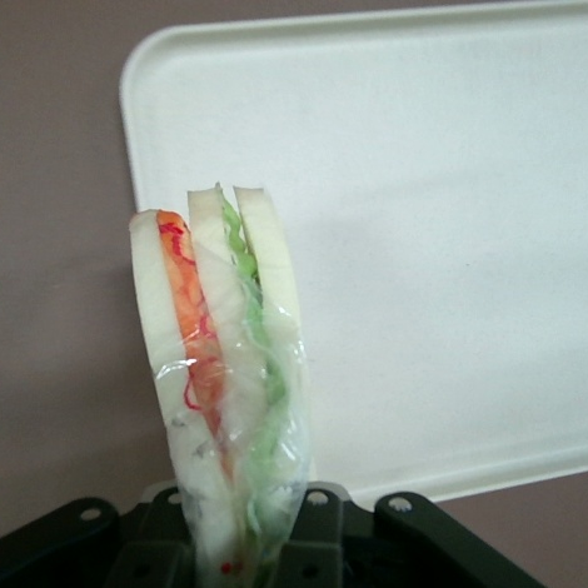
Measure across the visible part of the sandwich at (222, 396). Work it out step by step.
True span ≈ 3.6 cm
Edges: (160, 409), (305, 380)
Apparent span = √((305 − 160)² + (409 − 380)²) = 148 px
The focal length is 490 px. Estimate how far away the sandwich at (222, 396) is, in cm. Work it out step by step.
Distance = focal length × true span ÷ apparent span = 490 × 3.6 ÷ 148 = 11.9 cm
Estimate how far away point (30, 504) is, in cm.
25.4
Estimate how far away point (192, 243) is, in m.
0.13
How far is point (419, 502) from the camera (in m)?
0.11
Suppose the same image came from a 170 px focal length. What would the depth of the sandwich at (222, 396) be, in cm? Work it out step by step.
Distance = focal length × true span ÷ apparent span = 170 × 3.6 ÷ 148 = 4.1 cm
